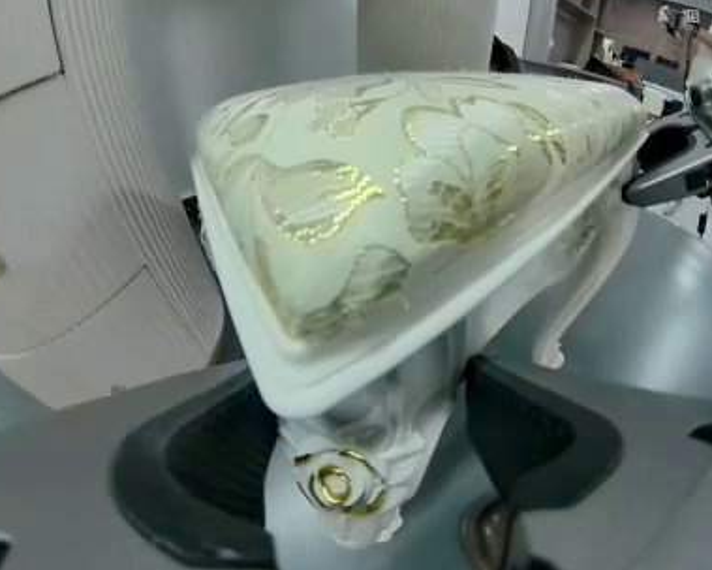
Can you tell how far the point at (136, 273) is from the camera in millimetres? 296
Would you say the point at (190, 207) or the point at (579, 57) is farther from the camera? point at (579, 57)
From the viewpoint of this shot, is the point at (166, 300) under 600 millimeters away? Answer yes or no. Yes
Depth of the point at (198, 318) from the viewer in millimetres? 441
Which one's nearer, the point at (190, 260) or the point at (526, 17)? point at (190, 260)
